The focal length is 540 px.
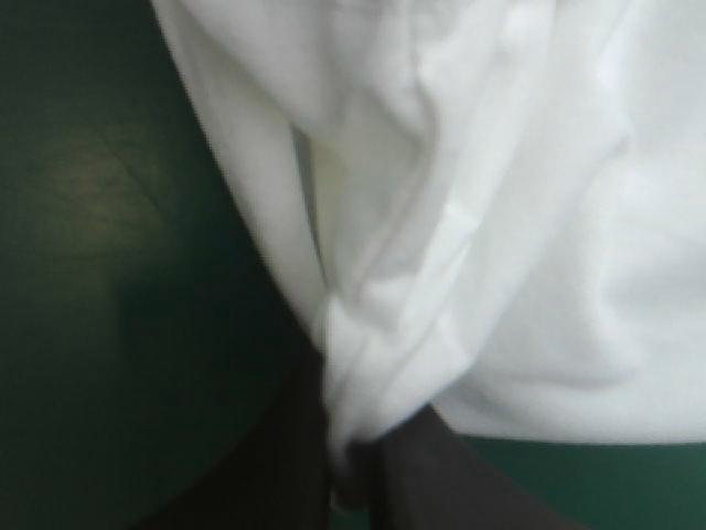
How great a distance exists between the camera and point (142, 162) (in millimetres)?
97

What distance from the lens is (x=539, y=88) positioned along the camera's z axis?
0.088m

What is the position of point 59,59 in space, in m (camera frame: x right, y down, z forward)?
(-0.048, -0.030, 0.092)

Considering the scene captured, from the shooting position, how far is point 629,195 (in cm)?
9.7

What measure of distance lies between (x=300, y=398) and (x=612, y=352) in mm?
59

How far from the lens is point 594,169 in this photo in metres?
0.093

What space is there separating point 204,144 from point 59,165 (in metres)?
0.026

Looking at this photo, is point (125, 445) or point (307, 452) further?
point (125, 445)

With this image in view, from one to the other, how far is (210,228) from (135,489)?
0.209 feet

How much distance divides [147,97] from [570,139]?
0.072 m

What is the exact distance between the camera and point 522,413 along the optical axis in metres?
0.106

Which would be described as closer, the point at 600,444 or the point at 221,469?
the point at 221,469

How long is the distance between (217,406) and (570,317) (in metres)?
0.072

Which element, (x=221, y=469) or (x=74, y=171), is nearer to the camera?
(x=221, y=469)

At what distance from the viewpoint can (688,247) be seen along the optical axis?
9.9 centimetres

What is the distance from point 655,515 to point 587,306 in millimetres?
59

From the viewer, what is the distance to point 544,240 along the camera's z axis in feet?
0.308

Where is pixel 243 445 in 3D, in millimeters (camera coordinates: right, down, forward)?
(-15, 29, 78)

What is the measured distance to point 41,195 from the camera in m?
0.099

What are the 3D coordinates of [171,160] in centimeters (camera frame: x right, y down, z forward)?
(-3.1, -1.4, 9.7)

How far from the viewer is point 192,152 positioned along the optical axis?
0.318 feet
